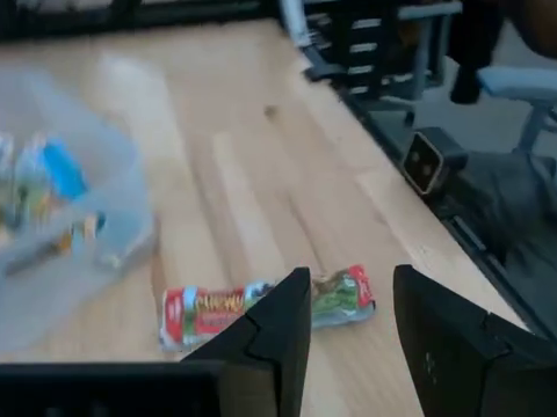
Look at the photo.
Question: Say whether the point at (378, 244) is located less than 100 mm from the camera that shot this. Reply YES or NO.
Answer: NO

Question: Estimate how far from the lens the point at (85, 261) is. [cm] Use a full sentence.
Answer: The point at (85, 261) appears at a camera distance of 27.7 cm.

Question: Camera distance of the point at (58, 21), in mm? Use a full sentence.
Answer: The z-distance from the camera to the point at (58, 21) is 540 mm.

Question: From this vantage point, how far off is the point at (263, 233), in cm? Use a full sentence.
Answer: The distance from the camera to the point at (263, 233) is 30.4 cm.

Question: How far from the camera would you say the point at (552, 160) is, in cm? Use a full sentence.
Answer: The camera is separated from the point at (552, 160) by 71.6 cm.

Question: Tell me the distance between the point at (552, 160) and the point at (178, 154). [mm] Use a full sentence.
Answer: The real-world distance between the point at (552, 160) and the point at (178, 154) is approximately 745 mm.

